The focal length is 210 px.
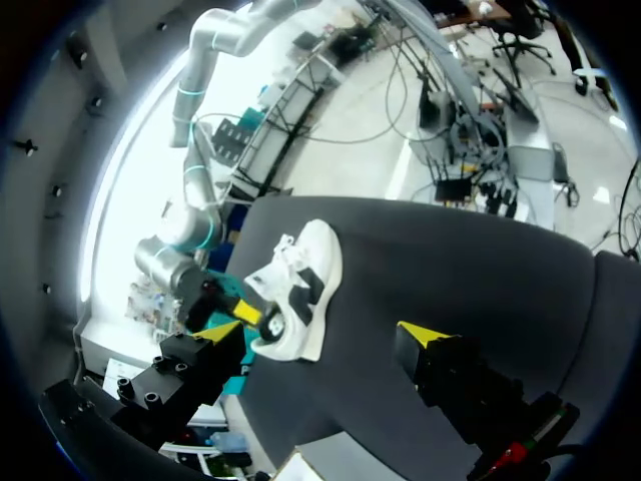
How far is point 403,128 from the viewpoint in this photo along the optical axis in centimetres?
151.1

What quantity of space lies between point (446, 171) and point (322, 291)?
0.95 metres

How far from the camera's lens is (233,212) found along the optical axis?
110.66 inches

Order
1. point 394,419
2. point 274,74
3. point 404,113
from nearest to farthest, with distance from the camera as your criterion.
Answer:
point 394,419 < point 404,113 < point 274,74

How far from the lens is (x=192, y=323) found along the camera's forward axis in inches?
12.45

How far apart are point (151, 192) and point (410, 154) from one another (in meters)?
3.24

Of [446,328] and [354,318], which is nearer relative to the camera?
[446,328]

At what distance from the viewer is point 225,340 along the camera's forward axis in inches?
3.34

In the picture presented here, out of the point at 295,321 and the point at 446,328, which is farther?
the point at 295,321

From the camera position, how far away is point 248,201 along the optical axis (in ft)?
8.69

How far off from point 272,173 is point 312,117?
1194 millimetres

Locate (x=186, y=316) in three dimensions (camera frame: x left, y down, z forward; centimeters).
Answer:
(23.8, 12.5, 30.5)

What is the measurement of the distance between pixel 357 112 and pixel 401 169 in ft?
4.32

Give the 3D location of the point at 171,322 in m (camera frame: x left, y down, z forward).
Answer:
(2.440, 1.247, 2.658)

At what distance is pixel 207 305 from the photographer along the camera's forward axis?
338mm

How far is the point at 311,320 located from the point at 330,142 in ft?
7.97

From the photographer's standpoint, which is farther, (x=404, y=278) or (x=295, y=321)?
(x=295, y=321)

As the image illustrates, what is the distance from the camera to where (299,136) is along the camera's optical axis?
3203mm

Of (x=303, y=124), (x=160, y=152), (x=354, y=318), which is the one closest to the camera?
(x=354, y=318)

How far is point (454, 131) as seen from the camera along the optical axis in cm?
75.6

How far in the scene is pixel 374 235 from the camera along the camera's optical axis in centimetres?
37.2

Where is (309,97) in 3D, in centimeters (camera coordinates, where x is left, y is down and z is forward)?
(21.2, -276.3, 325.5)

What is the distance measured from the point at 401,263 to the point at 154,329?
4.00m
